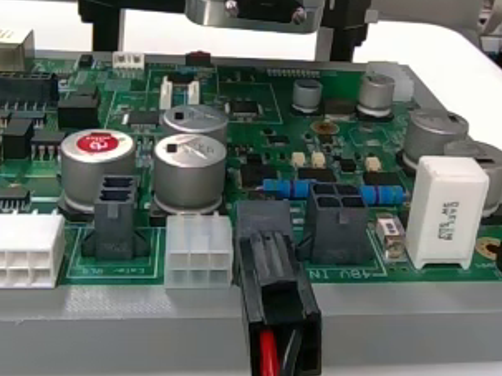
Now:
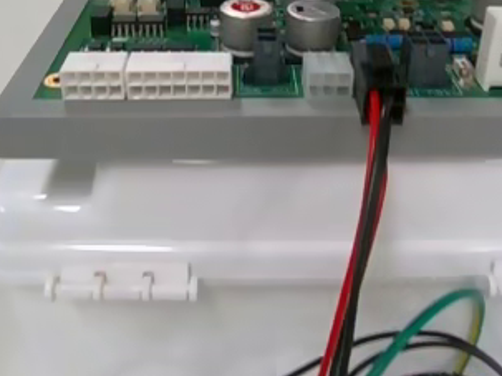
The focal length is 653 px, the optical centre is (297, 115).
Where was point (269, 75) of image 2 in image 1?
[117, 247]
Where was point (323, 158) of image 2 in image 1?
[187, 373]
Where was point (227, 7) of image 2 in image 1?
[71, 145]
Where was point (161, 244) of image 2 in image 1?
out of view
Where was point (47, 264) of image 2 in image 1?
out of view
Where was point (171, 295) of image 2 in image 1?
out of view
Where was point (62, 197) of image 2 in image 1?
out of view
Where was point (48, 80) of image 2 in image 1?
out of view
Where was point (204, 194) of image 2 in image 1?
out of view
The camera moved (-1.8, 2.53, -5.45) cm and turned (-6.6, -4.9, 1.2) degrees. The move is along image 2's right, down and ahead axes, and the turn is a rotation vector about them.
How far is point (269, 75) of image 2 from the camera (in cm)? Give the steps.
Match in image 1: (117, 247)
Lens distortion: small
Without the rotation = (117, 247) rotated by (6.6, 4.9, -1.2) degrees = (180, 171)
Parallax in y = 171 - 75 = 96 px
Pixels from centre = 171 - 115 = 56 px
Depth = (focal length * move down - pixels from centre * move ahead) / parallax = (653 * 2.53 - 56 * (-5.45)) / 96 = (1652.09 - (-305.2)) / 96 = 1957.29 / 96 = 20.4 cm
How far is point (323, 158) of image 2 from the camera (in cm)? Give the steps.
Match in image 1: (187, 373)
Lens distortion: small
Without the rotation = (187, 373) rotated by (6.6, 4.9, -1.2) degrees = (251, 289)
Parallax in y = 289 - 158 = 131 px
Pixels from centre = 289 - 115 = 174 px
Depth = (focal length * move down - pixels from centre * move ahead) / parallax = (653 * 2.53 - 174 * (-5.45)) / 131 = (1652.09 - (-948.3)) / 131 = 2600.39 / 131 = 19.9 cm
